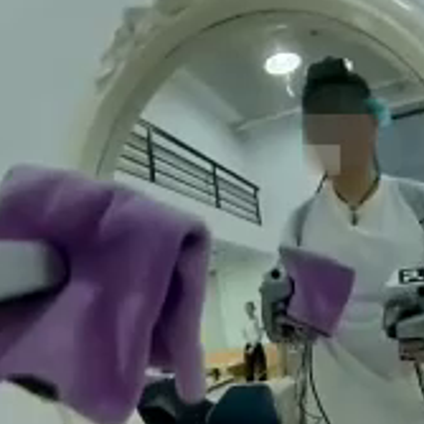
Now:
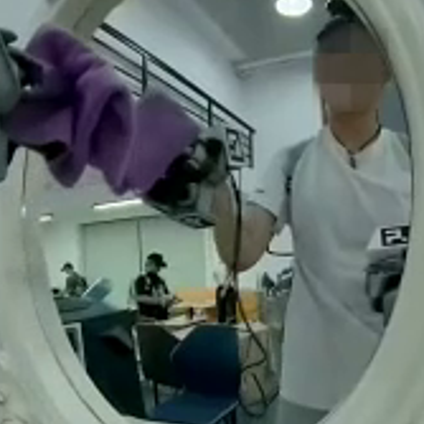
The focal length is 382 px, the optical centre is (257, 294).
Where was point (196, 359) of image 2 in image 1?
[234, 419]
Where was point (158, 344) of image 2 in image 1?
[192, 409]
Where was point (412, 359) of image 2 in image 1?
out of view
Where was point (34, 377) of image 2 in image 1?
out of view
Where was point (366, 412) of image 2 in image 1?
out of view
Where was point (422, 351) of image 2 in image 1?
out of view
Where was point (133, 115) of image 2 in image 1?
moved
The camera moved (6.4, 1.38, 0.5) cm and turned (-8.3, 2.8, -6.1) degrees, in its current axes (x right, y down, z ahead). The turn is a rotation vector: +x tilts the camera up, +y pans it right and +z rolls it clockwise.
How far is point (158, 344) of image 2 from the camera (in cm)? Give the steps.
Same point in image 1: (192, 409)
Lens distortion: small
Corrected for the turn = (192, 409) rotated by (8.3, -2.8, 6.1) degrees = (166, 343)
Disparity in x = 166 - 158 = 8 px, too small to triangulate
Depth by eye: about 238.6 cm
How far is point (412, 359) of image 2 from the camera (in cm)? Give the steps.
Same point in image 1: out of view, so can't triangulate
Depth by eye: about 26.8 cm
